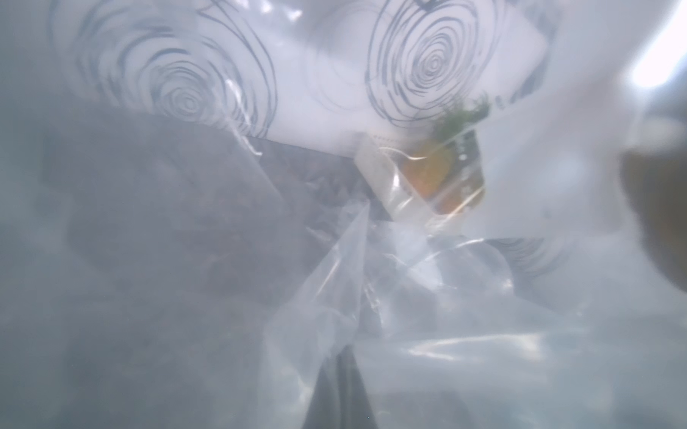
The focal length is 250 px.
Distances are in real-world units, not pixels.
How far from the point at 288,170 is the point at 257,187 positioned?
8.3 centimetres

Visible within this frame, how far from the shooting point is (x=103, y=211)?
273mm

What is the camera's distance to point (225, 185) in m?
0.378

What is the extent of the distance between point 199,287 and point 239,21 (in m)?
0.380

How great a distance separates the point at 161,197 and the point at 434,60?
579mm

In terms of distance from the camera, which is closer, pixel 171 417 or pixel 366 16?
pixel 171 417

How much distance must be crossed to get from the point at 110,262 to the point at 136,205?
76mm

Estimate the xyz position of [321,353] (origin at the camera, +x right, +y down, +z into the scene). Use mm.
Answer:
(-24, 141, 273)

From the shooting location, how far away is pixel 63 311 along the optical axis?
0.668ft

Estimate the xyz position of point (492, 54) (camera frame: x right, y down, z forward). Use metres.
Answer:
(0.346, -0.349, 0.605)

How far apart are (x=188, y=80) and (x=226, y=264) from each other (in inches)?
12.75

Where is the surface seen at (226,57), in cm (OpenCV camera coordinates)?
(-19.8, -24.7, 42.5)

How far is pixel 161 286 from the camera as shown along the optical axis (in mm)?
250

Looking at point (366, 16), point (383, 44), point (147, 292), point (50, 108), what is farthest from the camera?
point (383, 44)

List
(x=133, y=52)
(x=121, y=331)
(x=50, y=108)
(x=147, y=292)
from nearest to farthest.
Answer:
(x=121, y=331)
(x=147, y=292)
(x=50, y=108)
(x=133, y=52)

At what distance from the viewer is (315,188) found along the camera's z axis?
1.562ft

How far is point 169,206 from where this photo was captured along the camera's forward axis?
0.313 metres

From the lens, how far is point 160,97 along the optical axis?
1.400 feet

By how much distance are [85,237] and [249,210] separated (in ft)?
0.570

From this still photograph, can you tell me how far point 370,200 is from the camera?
0.534 metres

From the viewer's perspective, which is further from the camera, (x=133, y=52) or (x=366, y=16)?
(x=366, y=16)

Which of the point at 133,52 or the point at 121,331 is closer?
the point at 121,331

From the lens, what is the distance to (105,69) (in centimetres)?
37.5
